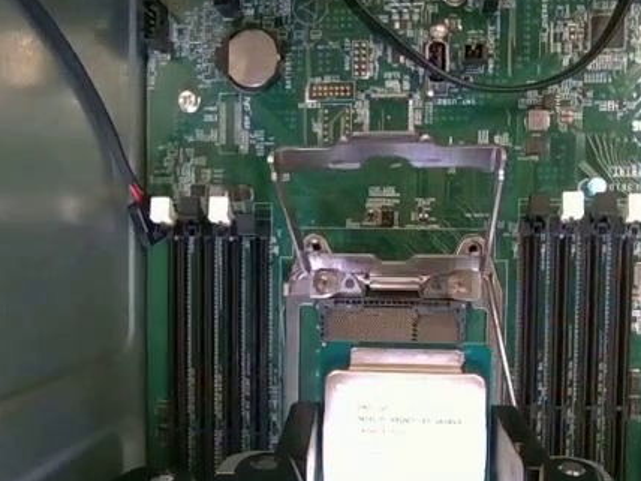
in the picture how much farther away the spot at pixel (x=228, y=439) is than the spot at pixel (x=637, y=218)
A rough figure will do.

The spot at pixel (x=228, y=439) is more remote from the camera than the spot at pixel (x=637, y=218) by 4 cm.

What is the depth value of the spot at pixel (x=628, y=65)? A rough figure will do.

From where the picture was taken, the spot at pixel (x=628, y=65) is about 20 cm away.

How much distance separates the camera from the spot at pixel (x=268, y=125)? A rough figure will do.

Seen from the camera, the spot at pixel (x=268, y=125) lies at a depth of 22 cm.

